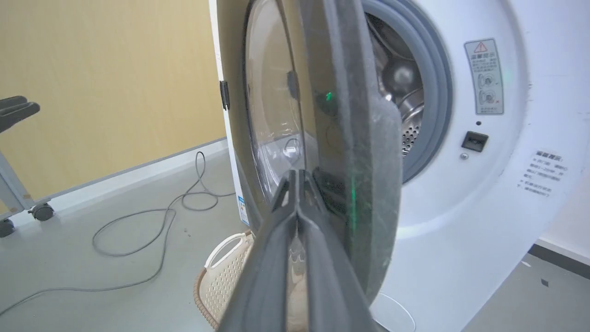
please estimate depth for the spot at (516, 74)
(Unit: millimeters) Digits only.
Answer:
215
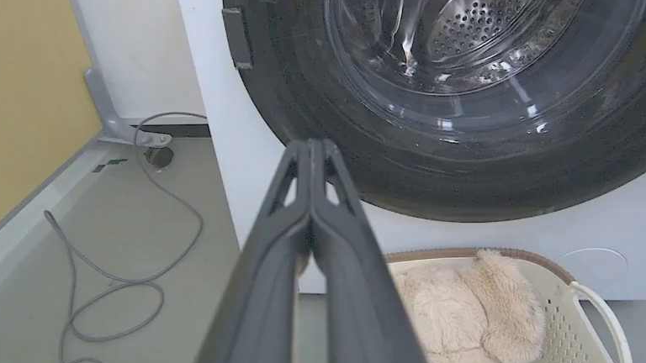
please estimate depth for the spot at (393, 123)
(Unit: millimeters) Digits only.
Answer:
478
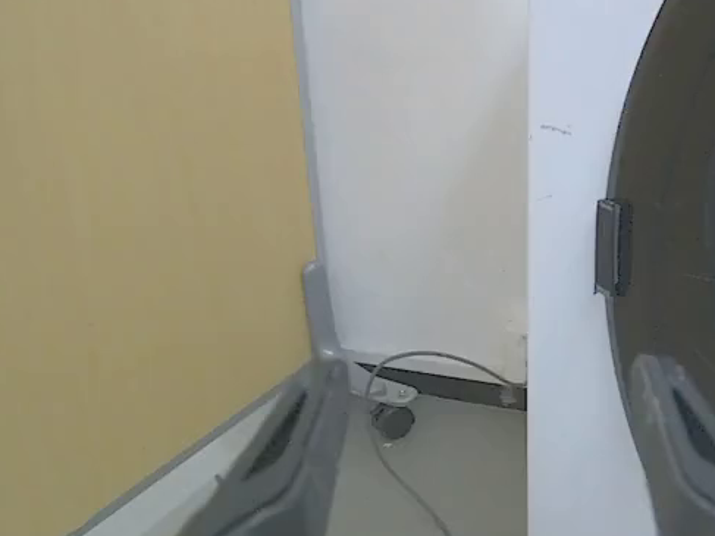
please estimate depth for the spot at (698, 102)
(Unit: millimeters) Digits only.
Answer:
382
